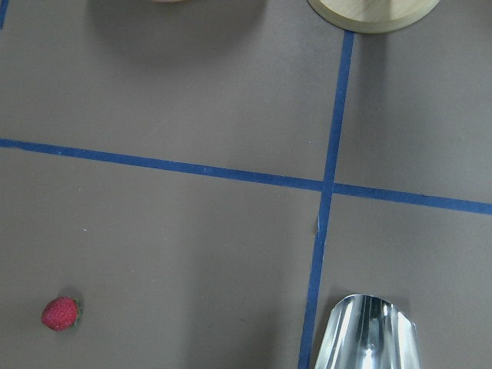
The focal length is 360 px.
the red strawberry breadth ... 0.032 m.
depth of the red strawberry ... 0.342 m.
